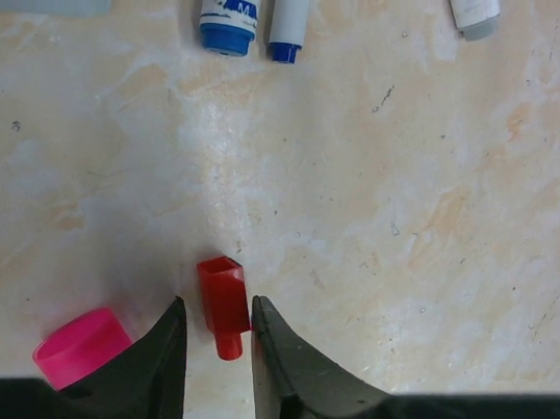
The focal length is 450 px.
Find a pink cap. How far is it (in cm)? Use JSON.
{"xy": [82, 346], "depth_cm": 13.1}
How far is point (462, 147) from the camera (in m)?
0.181
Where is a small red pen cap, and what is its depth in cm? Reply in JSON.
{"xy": [223, 299], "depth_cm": 14.6}
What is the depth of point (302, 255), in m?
0.166
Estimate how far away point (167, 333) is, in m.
0.108
